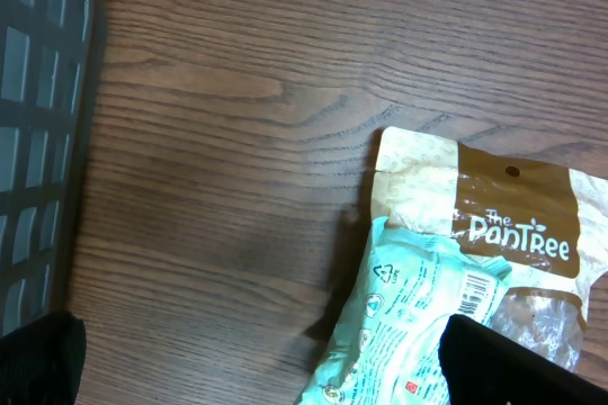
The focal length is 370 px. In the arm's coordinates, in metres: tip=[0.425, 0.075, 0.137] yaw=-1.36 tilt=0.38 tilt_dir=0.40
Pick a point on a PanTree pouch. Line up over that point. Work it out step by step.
PanTree pouch: pixel (525, 209)
Going straight down, the gripper lands at: (269, 237)
Error right in the picture ≈ 0.138 m
Error up in the picture ≈ 0.024 m
Picture right, in the arm's axes = (cos(yaw), sin(yaw)) = (cos(-1.36), sin(-1.36)) = (0.209, -0.978)
Picture up, in the arm's axes = (-sin(yaw), cos(yaw)) = (0.978, 0.209)
Move = error right × picture right + error up × picture up = 0.138 × (0.209, -0.978) + 0.024 × (0.978, 0.209) = (0.052, -0.130) m
Target = tip + move = (0.425, 0.075) + (0.052, -0.130) = (0.477, -0.055) m
Length of the move = √(0.052² + (-0.130)²) = 0.140 m
Lined up before the move (within 0.02 m)? 0.140 ≥ 0.02, so no
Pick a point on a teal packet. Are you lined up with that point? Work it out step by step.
Teal packet: pixel (422, 282)
Going straight down, the gripper lands at: (269, 237)
Error right in the picture ≈ 0.077 m
Error up in the picture ≈ -0.011 m
Picture right, in the arm's axes = (cos(yaw), sin(yaw)) = (cos(-1.36), sin(-1.36)) = (0.209, -0.978)
Picture up, in the arm's axes = (-sin(yaw), cos(yaw)) = (0.978, 0.209)
Move = error right × picture right + error up × picture up = 0.077 × (0.209, -0.978) + (-0.011) × (0.978, 0.209) = (0.005, -0.078) m
Target = tip + move = (0.425, 0.075) + (0.005, -0.078) = (0.430, -0.003) m
Length of the move = √(0.005² + (-0.078)²) = 0.078 m
Lined up (within 0.02 m)? 0.078 ≥ 0.02, so no
